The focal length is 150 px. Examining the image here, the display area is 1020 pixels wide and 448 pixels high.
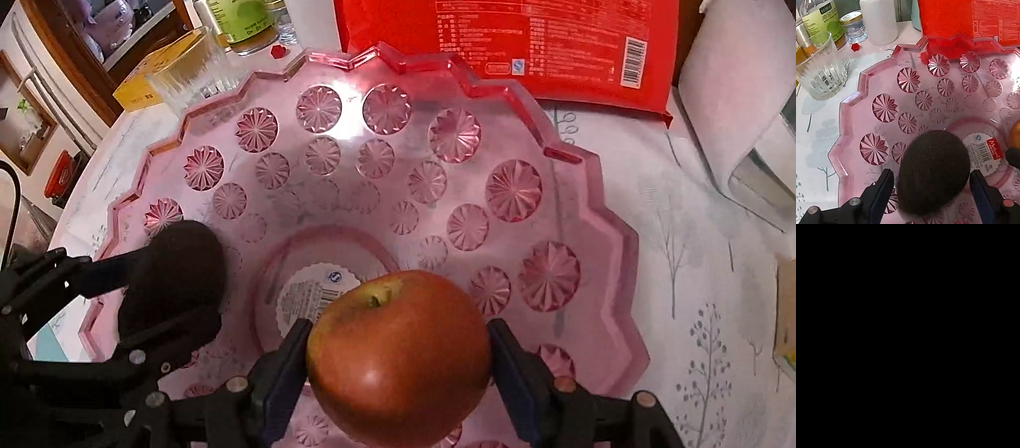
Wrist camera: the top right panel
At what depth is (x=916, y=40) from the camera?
0.28m

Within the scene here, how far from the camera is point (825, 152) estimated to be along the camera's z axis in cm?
17.9

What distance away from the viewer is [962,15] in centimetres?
17.2

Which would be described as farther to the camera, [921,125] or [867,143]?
[921,125]

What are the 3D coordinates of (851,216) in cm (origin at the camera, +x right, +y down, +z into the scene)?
(-3.1, 5.1, 6.0)

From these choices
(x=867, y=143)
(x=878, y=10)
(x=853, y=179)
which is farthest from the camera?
(x=878, y=10)

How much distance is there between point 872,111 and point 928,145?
0.215 feet

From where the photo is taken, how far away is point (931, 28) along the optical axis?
18.8cm

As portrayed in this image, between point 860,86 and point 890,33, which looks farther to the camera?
point 890,33

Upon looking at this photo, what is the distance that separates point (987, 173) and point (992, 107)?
0.09 meters

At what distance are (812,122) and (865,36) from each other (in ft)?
0.68

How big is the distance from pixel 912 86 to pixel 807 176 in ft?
0.61

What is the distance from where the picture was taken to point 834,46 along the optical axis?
19.2 cm

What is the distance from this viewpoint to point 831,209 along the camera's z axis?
69mm

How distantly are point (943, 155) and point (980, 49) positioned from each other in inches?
6.00

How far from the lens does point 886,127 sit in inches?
5.79

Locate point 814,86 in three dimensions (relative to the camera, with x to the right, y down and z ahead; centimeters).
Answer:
(-14.3, -4.4, 19.9)

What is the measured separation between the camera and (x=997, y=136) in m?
0.17

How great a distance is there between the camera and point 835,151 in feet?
0.34

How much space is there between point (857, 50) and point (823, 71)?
0.12m

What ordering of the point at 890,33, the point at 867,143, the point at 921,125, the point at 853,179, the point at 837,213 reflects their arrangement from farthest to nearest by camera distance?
the point at 890,33 > the point at 921,125 > the point at 867,143 > the point at 853,179 > the point at 837,213

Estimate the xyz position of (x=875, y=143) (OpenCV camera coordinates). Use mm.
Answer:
(-29, 28, 134)

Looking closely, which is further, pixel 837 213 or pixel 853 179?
pixel 853 179
